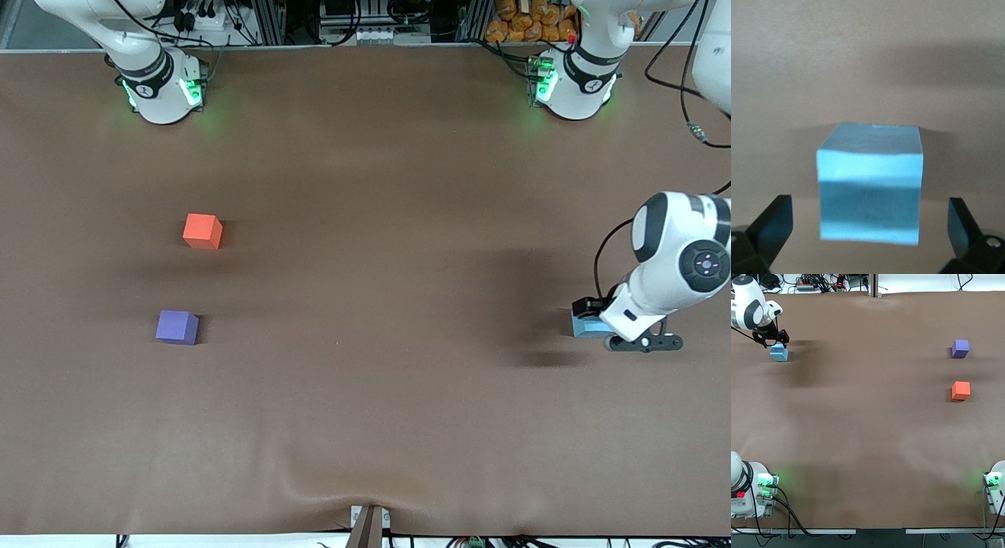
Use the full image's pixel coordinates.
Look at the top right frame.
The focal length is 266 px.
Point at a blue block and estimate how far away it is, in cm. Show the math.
Position in the image: (871, 181)
Opposite edges: (818, 180), (921, 186)
Size in pixels = √((921 - 818)² + (186 - 180)²) = 103 px
Actual size ≈ 5.7 cm
Depth = focal length × actual size / size in pixels = 266 × 5.7 / 103 = 14.7 cm
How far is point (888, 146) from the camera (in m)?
0.157
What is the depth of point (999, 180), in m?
0.209
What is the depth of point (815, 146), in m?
0.211
